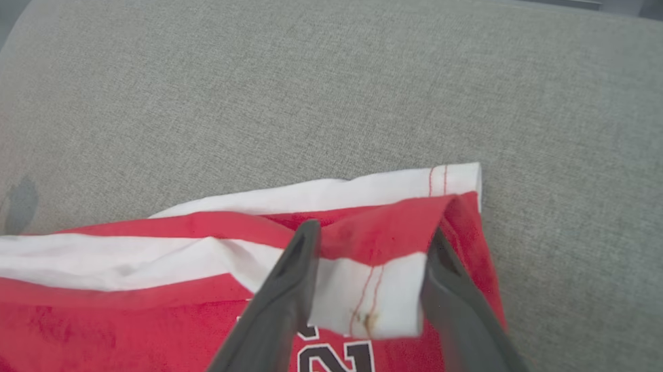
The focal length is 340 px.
### Depth estimate for the spot at pixel (311, 2), please. Round it.
The picture puts the spot at pixel (311, 2) at a depth of 8 inches.

### Looking at this photo, is the spot at pixel (179, 216) farther from the camera than the spot at pixel (474, 334)? Yes or no?
yes

### At what distance from the camera does the spot at pixel (261, 96) appear? Round it.
By my estimate, the spot at pixel (261, 96) is 7 inches from the camera.

### At what distance from the camera does the spot at pixel (425, 115) appear? Round it.
From the lens, the spot at pixel (425, 115) is about 6 inches away.

### In this picture, how far from the camera is the spot at pixel (48, 182)? Round it.
The camera is separated from the spot at pixel (48, 182) by 10 inches.

### So is the spot at pixel (77, 158) further from the camera than 6 inches, would you say? Yes or no?
yes

